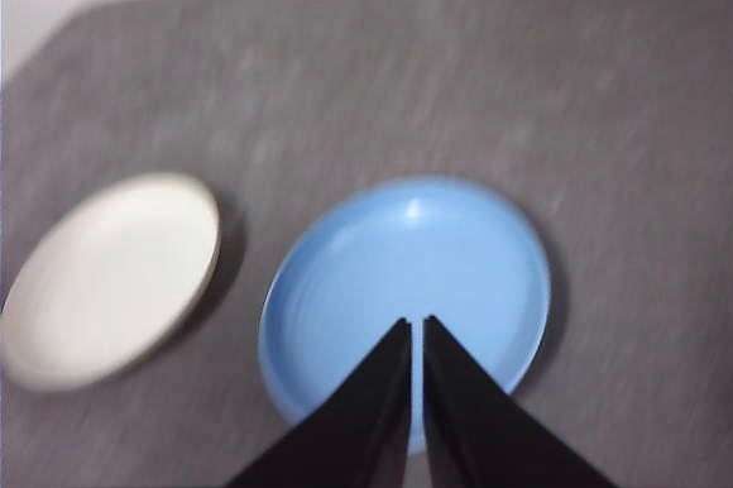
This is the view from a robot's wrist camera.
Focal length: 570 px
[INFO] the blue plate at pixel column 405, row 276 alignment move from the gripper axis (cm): left by 1, down by 13
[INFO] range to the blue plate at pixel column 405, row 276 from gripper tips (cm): 29
